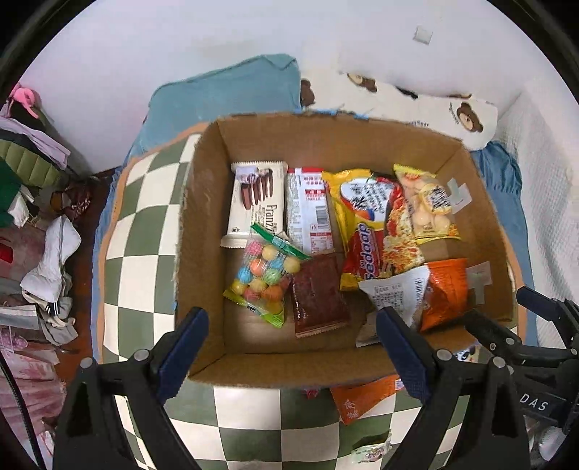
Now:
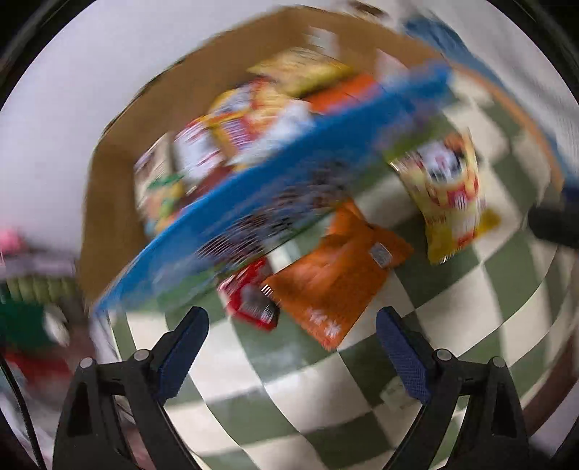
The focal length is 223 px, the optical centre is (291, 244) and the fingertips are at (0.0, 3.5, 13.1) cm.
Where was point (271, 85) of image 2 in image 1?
[407, 211]
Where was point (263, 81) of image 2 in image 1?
[400, 194]
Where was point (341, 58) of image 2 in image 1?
[460, 226]
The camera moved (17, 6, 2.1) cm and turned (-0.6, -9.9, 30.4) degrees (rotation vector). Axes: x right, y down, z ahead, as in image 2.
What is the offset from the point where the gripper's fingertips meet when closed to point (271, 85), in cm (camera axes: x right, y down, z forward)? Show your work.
In image 1: (407, 211)
Lens distortion: too large to triangulate
Depth by eye ≈ 21.3 cm
Right of the camera ≈ -2.4 cm
Down from the camera ≈ -18.8 cm
From the fingertips = (right, down, depth) − fingertips = (-2.4, -18.8, 21.3) − (0.0, 3.5, 13.1) = (-2.4, -22.3, 8.2) cm
Is that point where the fingertips would close? no
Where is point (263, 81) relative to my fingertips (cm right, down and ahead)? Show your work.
In image 1: (400, 194)
Lens distortion: too large to triangulate
Depth by eye ≈ 22.4 cm
Right of the camera ≈ -3.6 cm
Down from the camera ≈ -20.8 cm
From the fingertips = (right, down, depth) − fingertips = (-3.6, -20.8, 22.4) − (0.0, 3.5, 13.1) = (-3.6, -24.3, 9.3) cm
Is that point where the fingertips would close? no
